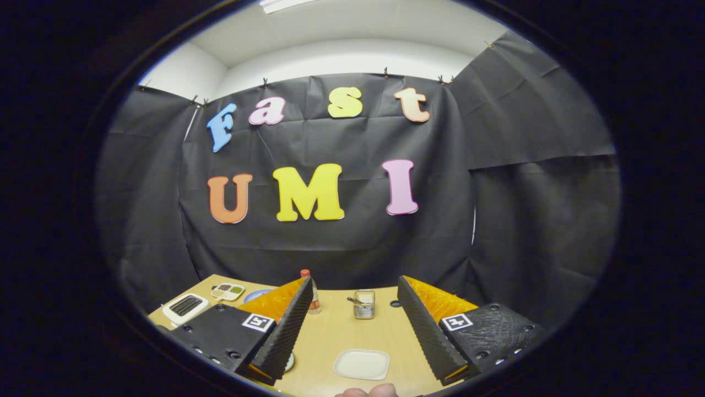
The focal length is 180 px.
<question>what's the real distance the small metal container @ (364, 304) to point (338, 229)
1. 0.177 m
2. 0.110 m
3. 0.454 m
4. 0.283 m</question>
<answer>3.</answer>
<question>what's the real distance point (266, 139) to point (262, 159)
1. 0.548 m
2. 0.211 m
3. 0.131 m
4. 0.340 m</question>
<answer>3.</answer>
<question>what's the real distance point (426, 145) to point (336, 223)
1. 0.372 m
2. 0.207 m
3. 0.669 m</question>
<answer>3.</answer>
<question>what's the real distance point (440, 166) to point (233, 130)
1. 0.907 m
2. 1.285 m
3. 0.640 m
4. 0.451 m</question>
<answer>2.</answer>
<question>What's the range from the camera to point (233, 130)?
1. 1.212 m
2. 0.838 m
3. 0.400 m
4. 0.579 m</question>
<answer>2.</answer>
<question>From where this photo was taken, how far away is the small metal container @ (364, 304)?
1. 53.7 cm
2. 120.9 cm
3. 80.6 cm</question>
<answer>1.</answer>
